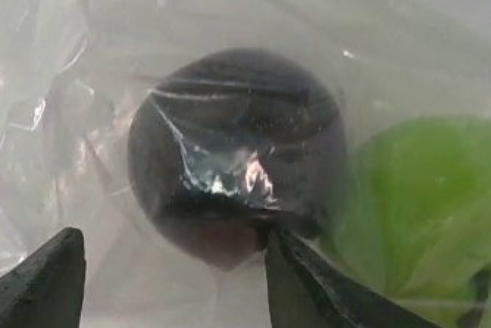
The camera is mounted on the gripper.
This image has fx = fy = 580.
### The blackish round fruit at pixel [235, 153] doesn't move. Which way, right or left, does the light green round fruit at pixel [471, 219] need to travel in the image to reach it?
Left

### quick one: in the image, would the blackish round fruit at pixel [235, 153] go down or up to get to the light green round fruit at pixel [471, 219]?
Down

